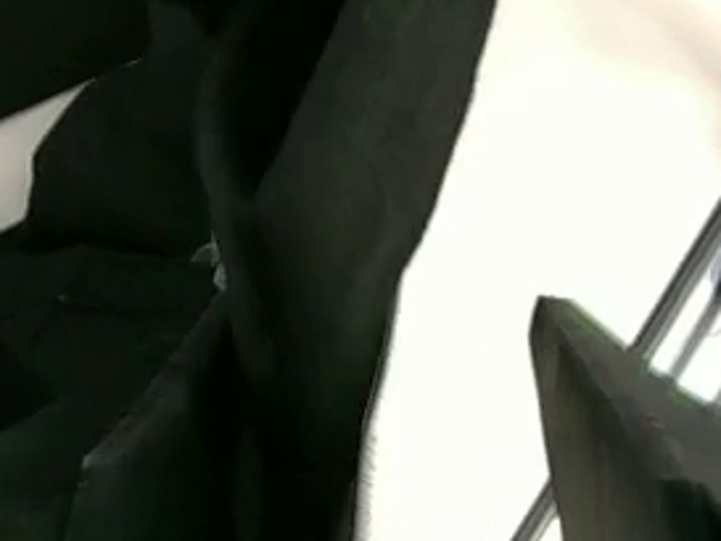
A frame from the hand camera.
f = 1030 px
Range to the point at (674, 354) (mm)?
527
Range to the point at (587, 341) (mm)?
121
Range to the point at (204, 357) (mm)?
119
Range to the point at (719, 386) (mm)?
531
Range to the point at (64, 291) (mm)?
433
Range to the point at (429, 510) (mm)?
496
